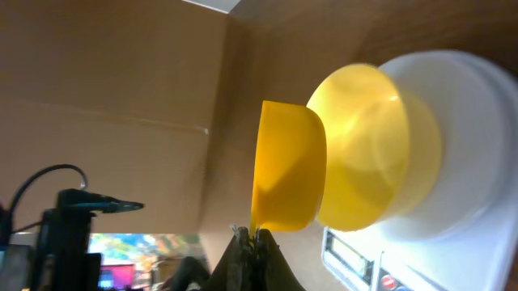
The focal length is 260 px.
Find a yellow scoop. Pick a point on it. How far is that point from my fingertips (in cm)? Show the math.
Where the fingertips would meet: pixel (256, 241), depth ≈ 9.5 cm
Yellow scoop: pixel (290, 152), depth ≈ 11.0 cm
Forward = object depth - fingertip depth = 11.0 - 9.5 = 1.5 cm
Right of the fingertips ≈ 1.4 cm
Down from the fingertips ≈ -3.2 cm
Distance = √(forward² + right² + down²) = √(1.5² + 1.4² + (-3.2)²) = 3.8 cm
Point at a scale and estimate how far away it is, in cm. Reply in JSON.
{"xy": [441, 247], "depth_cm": 17.5}
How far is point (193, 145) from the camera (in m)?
0.94
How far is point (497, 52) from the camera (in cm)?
17.9
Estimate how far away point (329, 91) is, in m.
0.22
